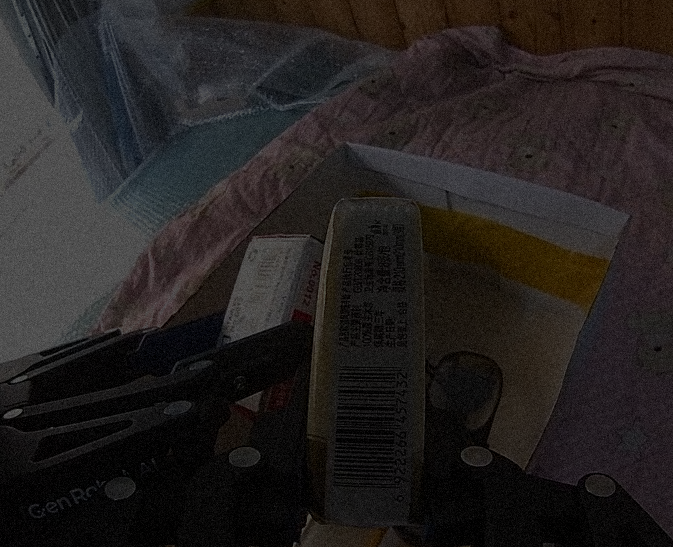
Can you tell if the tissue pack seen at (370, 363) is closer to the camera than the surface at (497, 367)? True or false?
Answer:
true
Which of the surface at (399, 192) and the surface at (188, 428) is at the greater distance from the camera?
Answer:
the surface at (399, 192)
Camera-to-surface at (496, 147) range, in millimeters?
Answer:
431 mm
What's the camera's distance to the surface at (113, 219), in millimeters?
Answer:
685 mm
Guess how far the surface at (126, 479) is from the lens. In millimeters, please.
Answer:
71 mm
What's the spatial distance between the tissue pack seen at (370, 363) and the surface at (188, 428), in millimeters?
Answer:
43 mm
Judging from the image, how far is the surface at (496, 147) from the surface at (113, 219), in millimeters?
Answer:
651 mm
